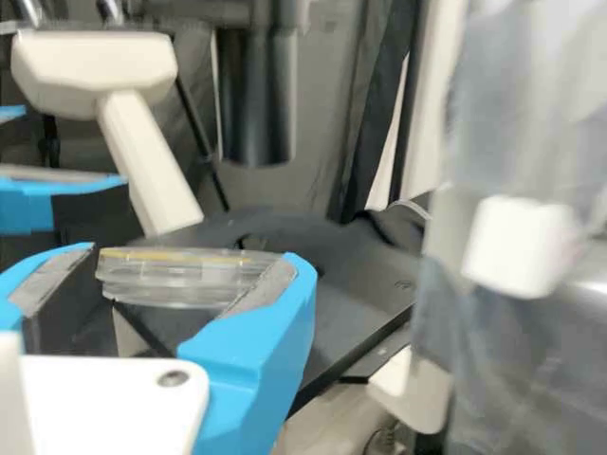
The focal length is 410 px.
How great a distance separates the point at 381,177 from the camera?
1017mm

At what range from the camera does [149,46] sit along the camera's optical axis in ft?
1.26

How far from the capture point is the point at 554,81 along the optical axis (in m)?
0.10

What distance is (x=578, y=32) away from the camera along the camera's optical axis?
97 mm

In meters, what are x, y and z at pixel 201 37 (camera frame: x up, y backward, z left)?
(0.364, -0.796, 0.202)

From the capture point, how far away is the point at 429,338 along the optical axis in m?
0.17

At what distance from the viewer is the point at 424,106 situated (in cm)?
91.0

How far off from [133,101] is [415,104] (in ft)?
2.30

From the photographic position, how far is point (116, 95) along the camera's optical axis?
357 millimetres

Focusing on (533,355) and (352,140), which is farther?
(352,140)

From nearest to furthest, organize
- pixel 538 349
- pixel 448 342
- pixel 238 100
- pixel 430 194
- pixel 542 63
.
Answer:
pixel 542 63 < pixel 538 349 < pixel 448 342 < pixel 238 100 < pixel 430 194

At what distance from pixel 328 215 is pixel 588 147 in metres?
0.93

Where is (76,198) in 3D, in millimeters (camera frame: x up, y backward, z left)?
(17, -243, 134)

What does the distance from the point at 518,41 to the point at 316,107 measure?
0.86m

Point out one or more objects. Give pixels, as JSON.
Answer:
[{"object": "petri dish", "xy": [179, 281]}]

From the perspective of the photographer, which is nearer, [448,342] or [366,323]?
[448,342]

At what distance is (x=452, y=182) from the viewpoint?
123mm

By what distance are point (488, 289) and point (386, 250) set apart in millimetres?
170
